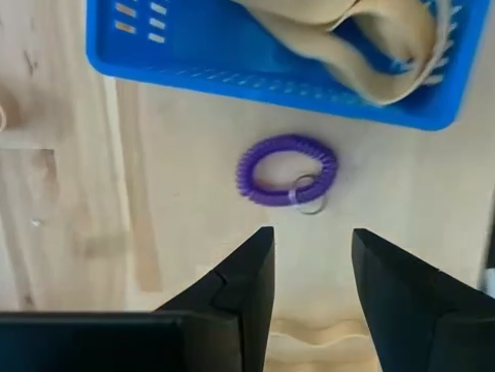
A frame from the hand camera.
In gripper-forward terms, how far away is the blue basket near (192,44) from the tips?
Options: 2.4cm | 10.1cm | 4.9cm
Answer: 10.1cm
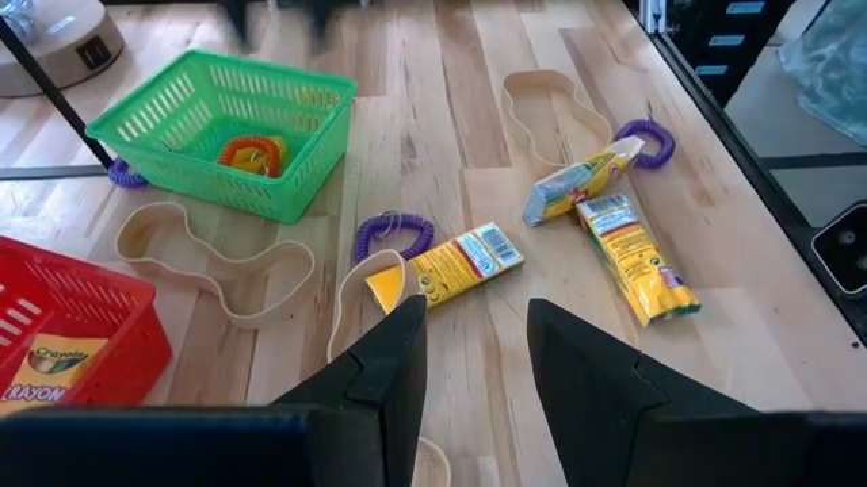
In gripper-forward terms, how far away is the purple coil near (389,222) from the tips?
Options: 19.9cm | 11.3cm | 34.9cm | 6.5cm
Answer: 19.9cm
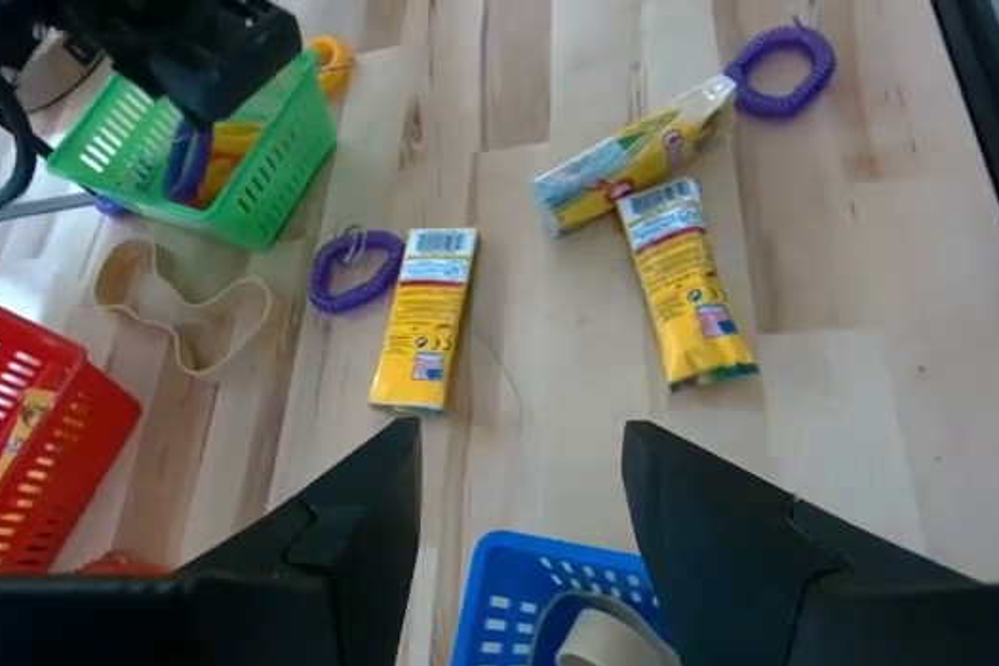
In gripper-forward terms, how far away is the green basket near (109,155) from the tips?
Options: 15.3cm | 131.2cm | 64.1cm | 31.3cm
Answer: 31.3cm
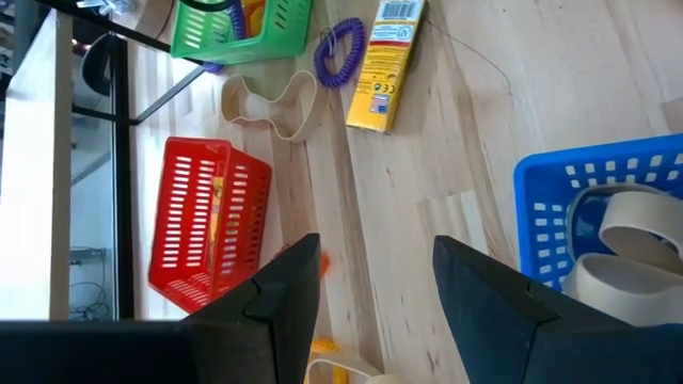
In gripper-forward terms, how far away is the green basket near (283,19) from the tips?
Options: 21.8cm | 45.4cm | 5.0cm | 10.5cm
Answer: 21.8cm
